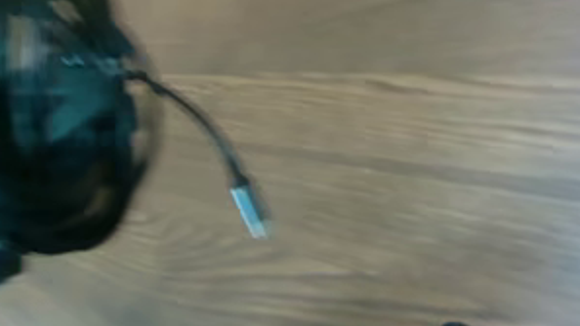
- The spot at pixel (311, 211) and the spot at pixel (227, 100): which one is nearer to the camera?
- the spot at pixel (311, 211)
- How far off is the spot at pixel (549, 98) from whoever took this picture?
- 46.9 centimeters
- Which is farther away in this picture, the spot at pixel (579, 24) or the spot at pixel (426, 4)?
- the spot at pixel (426, 4)
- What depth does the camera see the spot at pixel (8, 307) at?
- 78.3 centimeters
